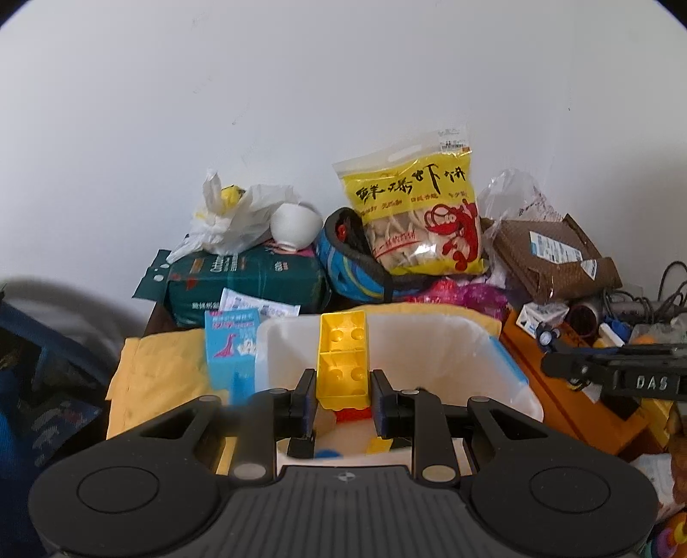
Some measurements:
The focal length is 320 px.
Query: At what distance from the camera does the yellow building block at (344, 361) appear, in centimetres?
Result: 15.4 cm from the camera.
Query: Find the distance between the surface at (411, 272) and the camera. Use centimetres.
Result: Its depth is about 58.7 cm.
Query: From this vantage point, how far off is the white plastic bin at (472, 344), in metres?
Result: That's 0.394 m.
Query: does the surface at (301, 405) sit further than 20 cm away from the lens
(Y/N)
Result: N
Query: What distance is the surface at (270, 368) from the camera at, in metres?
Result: About 0.308 m.
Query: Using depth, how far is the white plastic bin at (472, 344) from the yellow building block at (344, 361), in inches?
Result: Around 11.6 in, point to point.
